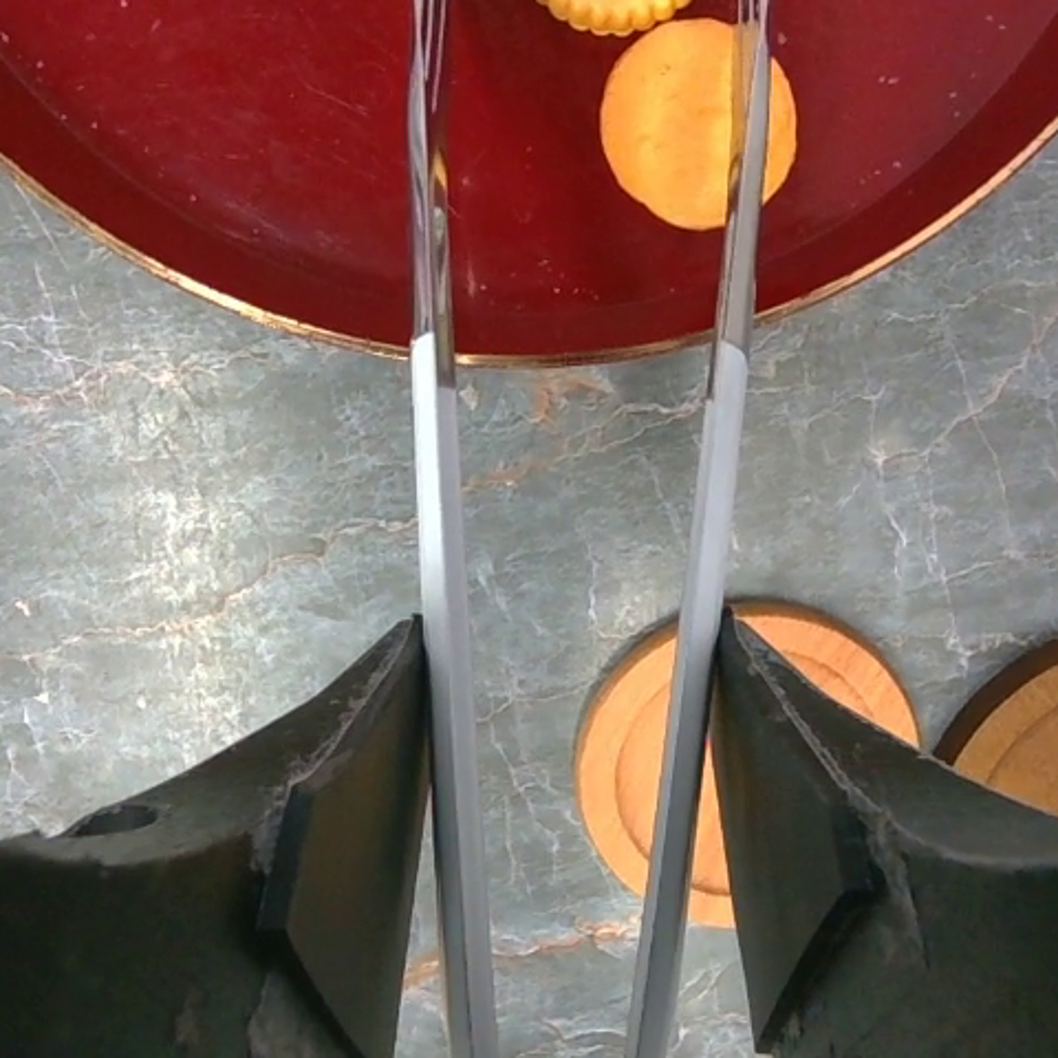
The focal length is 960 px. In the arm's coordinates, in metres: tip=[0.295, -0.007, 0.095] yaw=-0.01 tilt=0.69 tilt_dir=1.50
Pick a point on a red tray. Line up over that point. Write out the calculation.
Red tray: pixel (195, 120)
Where the gripper would land: (561, 529)
Gap right in the image ~ -0.079 m
Gap up in the image ~ 0.094 m
Image right, in the arm's axes = (cos(yaw), sin(yaw)) = (cos(-0.01), sin(-0.01)) = (1.000, -0.010)
Image up, in the arm's axes = (-sin(yaw), cos(yaw)) = (0.010, 1.000)
Move = gap right * image right + gap up * image up = -0.079 * (1.000, -0.010) + 0.094 * (0.010, 1.000) = (-0.078, 0.095) m
New position = tip + move = (0.295, -0.007) + (-0.078, 0.095) = (0.217, 0.088) m
Length of the move = sqrt((-0.078)**2 + 0.095**2) = 0.123 m
Lined up before the move (within 0.02 m)? 0.123 >= 0.02, so no
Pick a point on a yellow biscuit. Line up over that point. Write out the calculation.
Yellow biscuit: pixel (668, 78)
Where the gripper would land: (561, 529)
Gap right in the image ~ 0.024 m
Gap up in the image ~ 0.101 m
Image right, in the arm's axes = (cos(yaw), sin(yaw)) = (cos(-0.01), sin(-0.01)) = (1.000, -0.010)
Image up, in the arm's axes = (-sin(yaw), cos(yaw)) = (0.010, 1.000)
Move = gap right * image right + gap up * image up = 0.024 * (1.000, -0.010) + 0.101 * (0.010, 1.000) = (0.025, 0.101) m
New position = tip + move = (0.295, -0.007) + (0.025, 0.101) = (0.320, 0.094) m
Length of the move = sqrt(0.025**2 + 0.101**2) = 0.104 m
Lined up before the move (within 0.02 m)? 0.104 >= 0.02, so no
